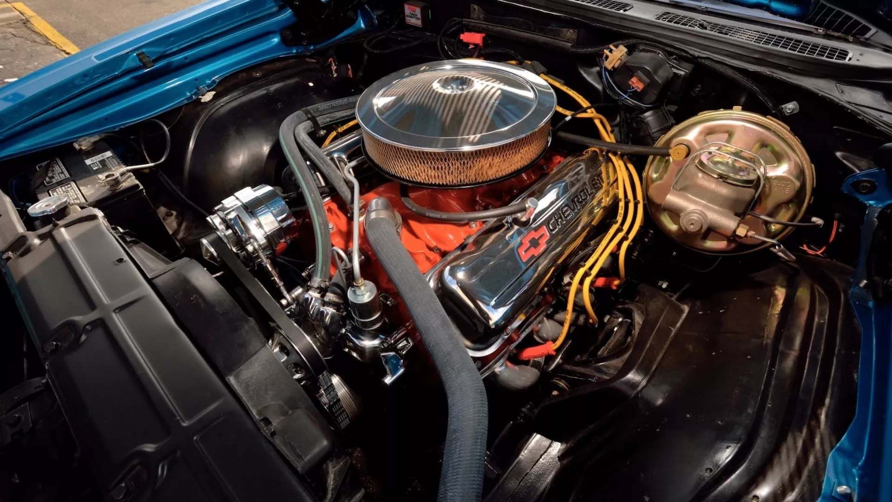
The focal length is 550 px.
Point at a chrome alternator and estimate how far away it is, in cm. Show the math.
Location: (256, 228)
Endpoints: (236, 192), (293, 302)
Apparent size = √((293 − 236)² + (302 − 192)²) = 124 px
Physical size ≈ 20.8 cm
Depth = focal length × physical size / apparent size = 550 × 20.8 / 124 = 92.3 cm
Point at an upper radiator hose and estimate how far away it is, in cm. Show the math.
Location: (443, 361)
Endpoints: (382, 197), (481, 492)
Apparent size = √((481 − 382)² + (492 − 197)²) = 311 px
Physical size ≈ 40.6 cm
Depth = focal length × physical size / apparent size = 550 × 40.6 / 311 = 71.8 cm
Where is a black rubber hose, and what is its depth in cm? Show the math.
Location: (310, 182)
Endpoints: (306, 107), (320, 286)
Apparent size = √((320 − 306)² + (286 − 107)²) = 180 px
Physical size ≈ 31.0 cm
Depth = focal length × physical size / apparent size = 550 × 31.0 / 180 = 94.7 cm
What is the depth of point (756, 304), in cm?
100.6
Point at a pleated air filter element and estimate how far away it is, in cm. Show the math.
Location: (455, 122)
Endpoints: (362, 128), (553, 111)
Apparent size = √((553 − 362)² + (128 − 111)²) = 192 px
Physical size ≈ 30.9 cm
Depth = focal length × physical size / apparent size = 550 × 30.9 / 192 = 88.5 cm
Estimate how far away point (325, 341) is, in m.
0.859
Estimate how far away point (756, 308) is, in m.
1.000
